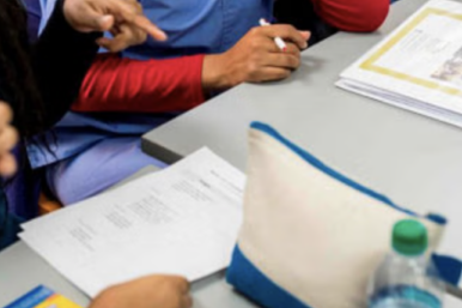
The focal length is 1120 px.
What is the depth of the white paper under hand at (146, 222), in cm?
131.8
